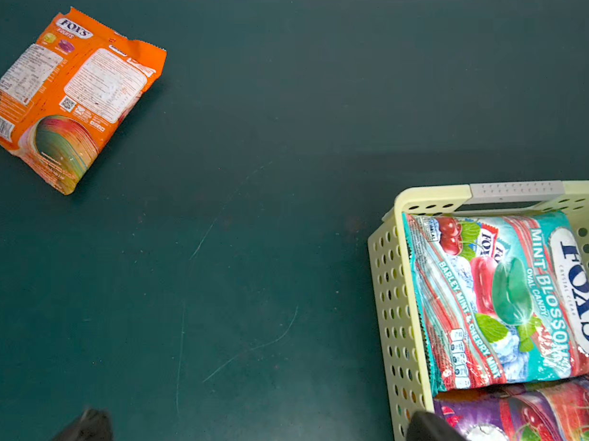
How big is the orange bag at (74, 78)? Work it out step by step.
True size: about 16.6 cm
Opposite edges: (16, 155), (111, 29)
Size in pixels = sqrt((111 - 16)^2 + (155 - 29)^2) = 158 px
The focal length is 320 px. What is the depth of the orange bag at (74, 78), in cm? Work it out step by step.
Depth = focal length * true size / size in pixels = 320 * 16.6 / 158 = 33.6 cm
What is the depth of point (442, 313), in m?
0.248
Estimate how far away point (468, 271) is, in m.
0.253
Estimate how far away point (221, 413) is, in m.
0.280
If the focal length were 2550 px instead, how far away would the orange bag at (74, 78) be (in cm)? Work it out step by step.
Depth = focal length * true size / size in pixels = 2550 * 16.6 / 158 = 267.9 cm
